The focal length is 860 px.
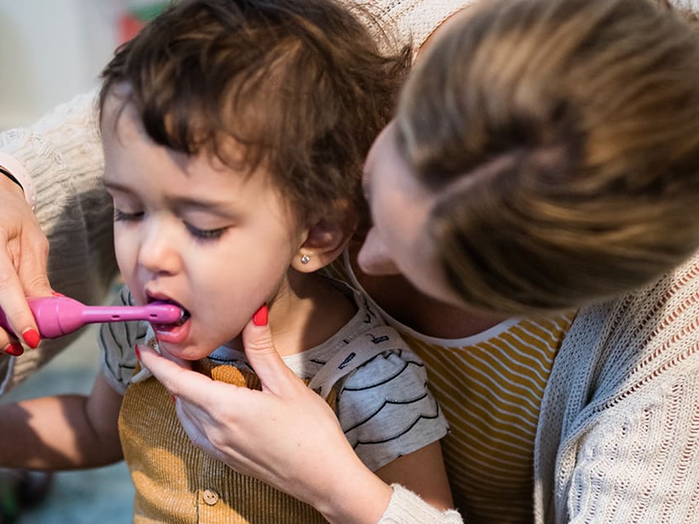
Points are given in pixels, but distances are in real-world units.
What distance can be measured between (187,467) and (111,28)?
62.3 inches

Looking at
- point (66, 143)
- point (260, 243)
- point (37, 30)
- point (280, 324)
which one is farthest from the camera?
point (37, 30)

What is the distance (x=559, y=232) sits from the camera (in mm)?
526

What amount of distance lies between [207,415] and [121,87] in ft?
0.93

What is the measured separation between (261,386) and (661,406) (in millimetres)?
351

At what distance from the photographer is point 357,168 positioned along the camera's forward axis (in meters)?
0.74

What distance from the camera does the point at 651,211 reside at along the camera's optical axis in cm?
52

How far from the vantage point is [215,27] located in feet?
2.23

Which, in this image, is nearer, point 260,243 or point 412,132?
point 412,132

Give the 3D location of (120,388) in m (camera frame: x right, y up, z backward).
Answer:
(-0.25, -0.14, -0.95)

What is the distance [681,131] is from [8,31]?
201 cm

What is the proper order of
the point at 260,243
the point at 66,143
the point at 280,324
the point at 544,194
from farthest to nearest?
the point at 66,143, the point at 280,324, the point at 260,243, the point at 544,194

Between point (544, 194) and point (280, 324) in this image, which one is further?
point (280, 324)

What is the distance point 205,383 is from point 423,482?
243 mm

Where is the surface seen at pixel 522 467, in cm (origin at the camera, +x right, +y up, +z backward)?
(18, -22, -93)

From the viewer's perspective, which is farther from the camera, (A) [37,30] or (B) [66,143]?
(A) [37,30]

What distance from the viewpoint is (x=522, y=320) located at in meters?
0.82

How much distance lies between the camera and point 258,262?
0.70 meters

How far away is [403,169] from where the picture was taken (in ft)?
1.86

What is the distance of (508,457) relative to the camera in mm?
913

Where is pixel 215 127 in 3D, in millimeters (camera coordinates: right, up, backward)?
(-100, 101, -646)

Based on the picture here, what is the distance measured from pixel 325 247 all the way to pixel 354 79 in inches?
5.8

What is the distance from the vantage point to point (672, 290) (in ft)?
2.49
